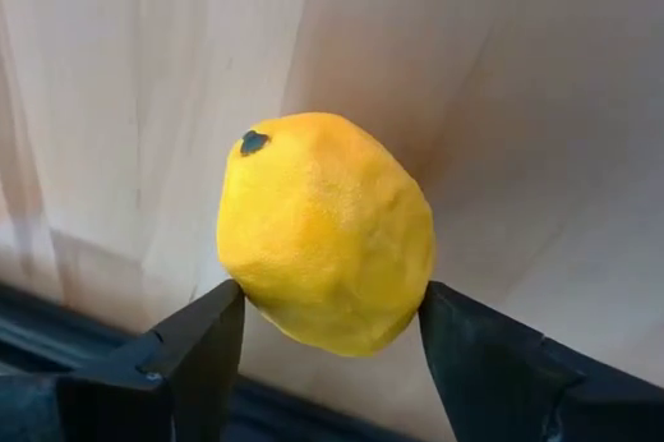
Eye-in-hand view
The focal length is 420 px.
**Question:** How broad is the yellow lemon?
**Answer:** 59 mm

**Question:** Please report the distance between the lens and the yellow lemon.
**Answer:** The camera is 87 mm from the yellow lemon.

